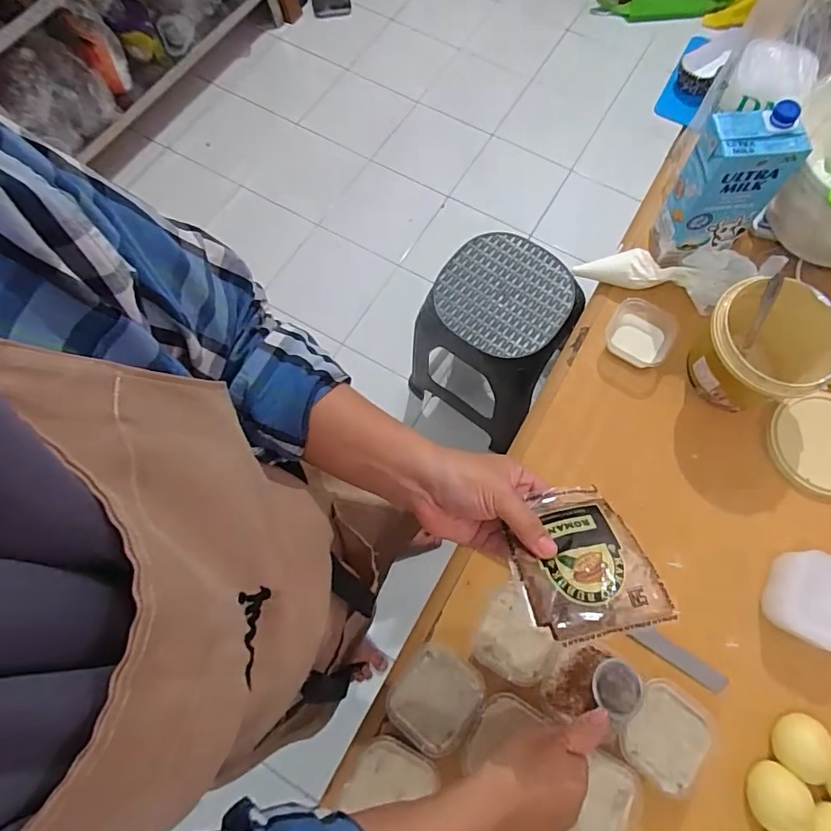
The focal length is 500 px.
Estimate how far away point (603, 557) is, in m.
0.339
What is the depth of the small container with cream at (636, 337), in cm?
63.0
